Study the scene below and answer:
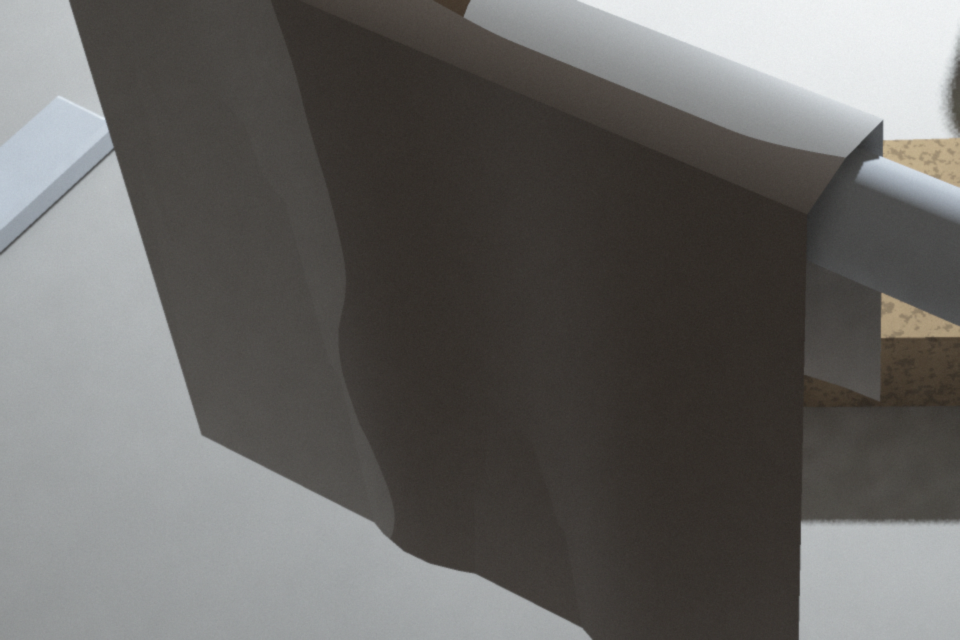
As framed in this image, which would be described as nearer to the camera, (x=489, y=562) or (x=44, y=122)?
(x=489, y=562)

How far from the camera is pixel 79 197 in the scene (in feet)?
2.251

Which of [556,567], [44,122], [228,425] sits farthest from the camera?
[44,122]

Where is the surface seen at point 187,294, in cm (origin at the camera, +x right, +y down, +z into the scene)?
(-7.6, -0.7, 49.7)

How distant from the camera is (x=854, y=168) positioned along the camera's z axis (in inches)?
13.10

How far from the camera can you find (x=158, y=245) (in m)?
0.489

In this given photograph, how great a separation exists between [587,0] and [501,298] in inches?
13.08

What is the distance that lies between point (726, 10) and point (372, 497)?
28.0 cm

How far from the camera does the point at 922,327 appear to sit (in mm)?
561

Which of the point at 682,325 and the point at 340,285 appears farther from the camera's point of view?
the point at 340,285

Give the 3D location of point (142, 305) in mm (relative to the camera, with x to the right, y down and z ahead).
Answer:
(-114, -5, 649)

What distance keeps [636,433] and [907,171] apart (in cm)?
9.7

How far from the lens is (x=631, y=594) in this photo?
45.3 centimetres

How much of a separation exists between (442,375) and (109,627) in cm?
17.7

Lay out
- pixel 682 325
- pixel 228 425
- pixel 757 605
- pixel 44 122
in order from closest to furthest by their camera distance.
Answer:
pixel 682 325 < pixel 757 605 < pixel 228 425 < pixel 44 122

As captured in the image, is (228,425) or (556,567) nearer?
(556,567)

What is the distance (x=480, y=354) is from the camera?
43.3 cm

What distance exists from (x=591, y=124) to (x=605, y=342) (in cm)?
6.0

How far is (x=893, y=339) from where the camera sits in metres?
0.560

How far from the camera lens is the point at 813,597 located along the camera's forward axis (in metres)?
0.546

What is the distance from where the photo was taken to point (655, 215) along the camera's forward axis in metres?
0.353

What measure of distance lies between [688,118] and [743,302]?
3.7cm

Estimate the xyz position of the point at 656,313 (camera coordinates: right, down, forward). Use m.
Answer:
(0.034, -0.001, 0.373)
